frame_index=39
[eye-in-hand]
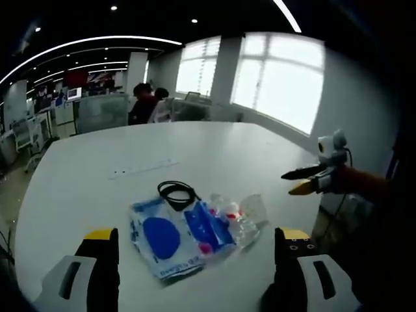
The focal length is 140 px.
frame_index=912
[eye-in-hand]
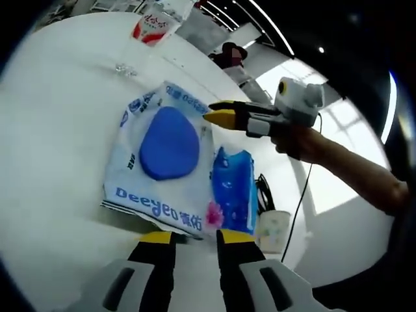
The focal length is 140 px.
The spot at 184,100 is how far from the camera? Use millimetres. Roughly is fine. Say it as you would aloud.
Two hundred seven millimetres
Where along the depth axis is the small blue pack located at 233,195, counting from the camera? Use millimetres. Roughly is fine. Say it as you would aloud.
One hundred seventy-six millimetres
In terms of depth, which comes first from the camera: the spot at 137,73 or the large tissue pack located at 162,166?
The large tissue pack located at 162,166
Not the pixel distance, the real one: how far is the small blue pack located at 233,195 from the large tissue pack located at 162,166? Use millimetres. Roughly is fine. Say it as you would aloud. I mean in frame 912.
Ninety-nine millimetres
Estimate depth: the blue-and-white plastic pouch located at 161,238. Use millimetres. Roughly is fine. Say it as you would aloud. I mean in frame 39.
Two hundred seventy millimetres
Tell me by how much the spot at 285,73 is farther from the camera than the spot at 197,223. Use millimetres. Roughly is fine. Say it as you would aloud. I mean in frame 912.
Two thousand seven hundred seventy-six millimetres
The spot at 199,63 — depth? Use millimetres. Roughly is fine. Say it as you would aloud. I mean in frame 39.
Three thousand two hundred fifty-three millimetres
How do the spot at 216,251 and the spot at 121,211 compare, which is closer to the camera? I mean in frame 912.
The spot at 121,211
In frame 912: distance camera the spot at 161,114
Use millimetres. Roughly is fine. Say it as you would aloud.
One hundred sixty-five millimetres
